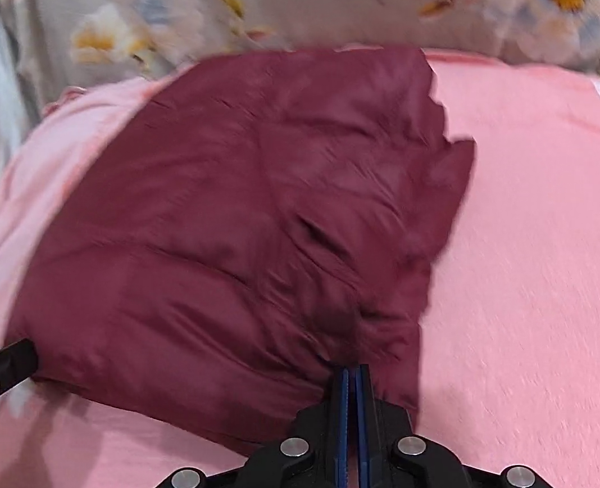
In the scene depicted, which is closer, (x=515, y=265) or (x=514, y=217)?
(x=515, y=265)

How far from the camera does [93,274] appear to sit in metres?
0.13

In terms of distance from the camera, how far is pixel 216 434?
4.40 inches

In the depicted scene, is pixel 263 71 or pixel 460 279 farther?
pixel 263 71

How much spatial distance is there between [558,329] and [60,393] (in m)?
0.30

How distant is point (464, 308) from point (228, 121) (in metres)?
0.16

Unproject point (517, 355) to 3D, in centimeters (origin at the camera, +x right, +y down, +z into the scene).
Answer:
(9.8, 4.9, 13.0)

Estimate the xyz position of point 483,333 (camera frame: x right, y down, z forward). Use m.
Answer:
(0.086, 0.041, 0.143)

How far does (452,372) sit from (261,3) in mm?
530

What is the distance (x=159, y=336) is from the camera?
11.0cm

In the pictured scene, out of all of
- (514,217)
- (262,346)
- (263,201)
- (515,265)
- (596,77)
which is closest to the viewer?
(262,346)

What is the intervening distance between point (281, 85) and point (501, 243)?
0.16 m

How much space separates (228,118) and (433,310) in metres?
0.15

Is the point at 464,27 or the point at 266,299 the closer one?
the point at 266,299

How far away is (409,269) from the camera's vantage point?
0.15m

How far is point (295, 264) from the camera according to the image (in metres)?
0.12

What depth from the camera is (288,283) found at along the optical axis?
0.12 metres

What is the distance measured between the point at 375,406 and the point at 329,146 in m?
0.11

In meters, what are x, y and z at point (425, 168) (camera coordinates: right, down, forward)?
(0.067, -0.042, 0.179)

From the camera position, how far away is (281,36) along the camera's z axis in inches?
18.85

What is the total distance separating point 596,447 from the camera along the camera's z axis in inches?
3.32

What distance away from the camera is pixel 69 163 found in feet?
1.33

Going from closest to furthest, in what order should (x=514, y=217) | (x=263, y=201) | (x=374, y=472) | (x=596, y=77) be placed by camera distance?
(x=374, y=472) → (x=263, y=201) → (x=514, y=217) → (x=596, y=77)
